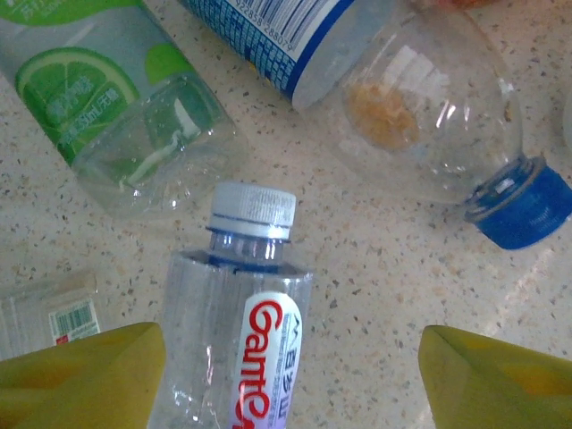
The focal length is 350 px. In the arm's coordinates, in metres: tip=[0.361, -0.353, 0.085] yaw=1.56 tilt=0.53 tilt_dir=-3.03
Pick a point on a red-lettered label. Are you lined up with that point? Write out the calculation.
Red-lettered label: pixel (264, 349)
Where the gripper would land: (295, 321)
Gap right in the image ≈ -0.009 m
Gap up in the image ≈ -0.008 m
Image right, in the arm's axes = (cos(yaw), sin(yaw)) = (cos(1.56), sin(1.56)) = (0.011, 1.000)
Image up, in the arm's axes = (-sin(yaw), cos(yaw)) = (-1.000, 0.011)
Move = gap right × image right + gap up × image up = -0.009 × (0.011, 1.000) + (-0.008) × (-1.000, 0.011) = (0.008, -0.009) m
Target = tip + move = (0.361, -0.353) + (0.008, -0.009) = (0.369, -0.362) m
Distance to move = √(0.008² + (-0.009)²) = 0.012 m
Lined up (within 0.02 m)? 0.012 < 0.02, so yes
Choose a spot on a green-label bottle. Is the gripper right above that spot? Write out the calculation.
Green-label bottle: pixel (98, 80)
Where the gripper would land: (295, 321)
Gap right in the image ≈ -0.063 m
Gap up in the image ≈ 0.078 m
Image right, in the arm's axes = (cos(yaw), sin(yaw)) = (cos(1.56), sin(1.56)) = (0.011, 1.000)
Image up, in the arm's axes = (-sin(yaw), cos(yaw)) = (-1.000, 0.011)
Move = gap right × image right + gap up × image up = -0.063 × (0.011, 1.000) + 0.078 × (-1.000, 0.011) = (-0.079, -0.062) m
Target = tip + move = (0.361, -0.353) + (-0.079, -0.062) = (0.282, -0.415) m
Distance to move = √((-0.079)² + (-0.062)²) = 0.100 m
Lined up (within 0.02 m)? 0.100 ≥ 0.02, so no
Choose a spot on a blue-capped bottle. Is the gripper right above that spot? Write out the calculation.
Blue-capped bottle: pixel (420, 116)
Where the gripper would land: (295, 321)
Gap right in the image ≈ 0.040 m
Gap up in the image ≈ 0.066 m
Image right, in the arm's axes = (cos(yaw), sin(yaw)) = (cos(1.56), sin(1.56)) = (0.011, 1.000)
Image up, in the arm's axes = (-sin(yaw), cos(yaw)) = (-1.000, 0.011)
Move = gap right × image right + gap up × image up = 0.040 × (0.011, 1.000) + 0.066 × (-1.000, 0.011) = (-0.066, 0.041) m
Target = tip + move = (0.361, -0.353) + (-0.066, 0.041) = (0.295, -0.312) m
Distance to move = √((-0.066)² + 0.041²) = 0.078 m
Lined up (within 0.02 m)? 0.078 ≥ 0.02, so no
